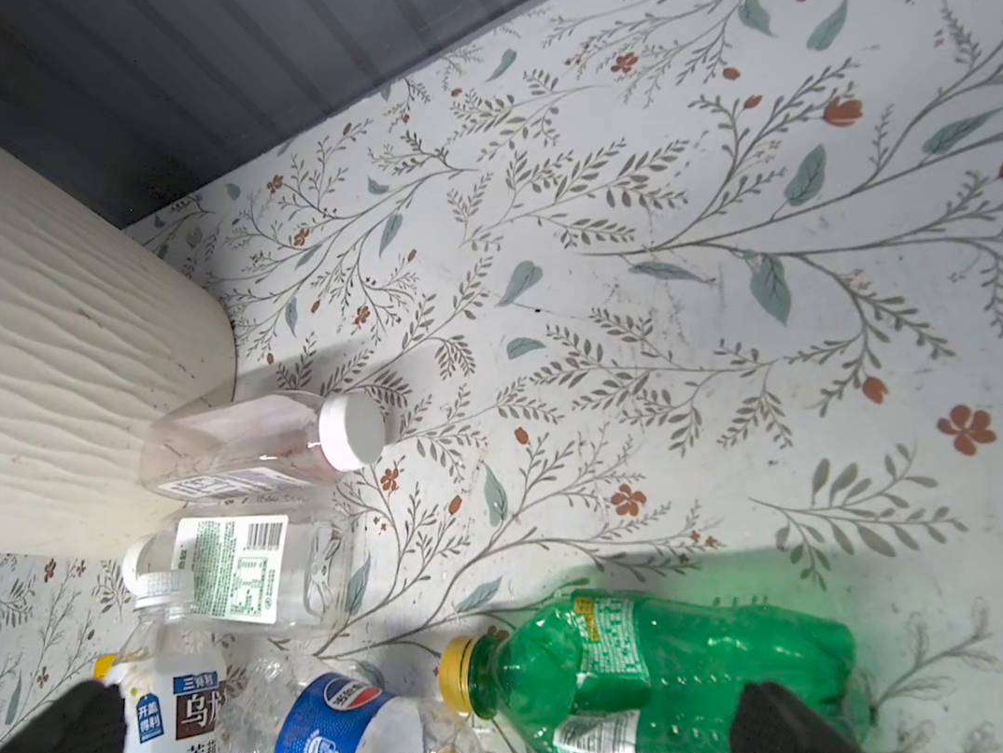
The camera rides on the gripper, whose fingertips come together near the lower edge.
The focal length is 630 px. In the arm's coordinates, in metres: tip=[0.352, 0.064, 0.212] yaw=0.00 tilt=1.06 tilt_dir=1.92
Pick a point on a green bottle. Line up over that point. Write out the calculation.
Green bottle: at (662, 684)
Where the gripper would land: (675, 723)
Offset right in the picture ≈ -0.004 m
Offset up in the picture ≈ 0.012 m
Picture right, in the arm's axes = (cos(yaw), sin(yaw)) = (cos(0.00), sin(0.00)) = (1.000, 0.000)
Picture up, in the arm's axes = (-sin(yaw), cos(yaw)) = (0.000, 1.000)
Move = offset right * picture right + offset up * picture up = -0.004 * (1.000, 0.000) + 0.012 * (0.000, 1.000) = (-0.004, 0.012) m
New position = tip + move = (0.352, 0.064) + (-0.004, 0.012) = (0.348, 0.076) m
Length of the move = sqrt((-0.004)^2 + 0.012^2) = 0.013 m
Lined up already (within 0.02 m)? 0.013 < 0.02, so yes
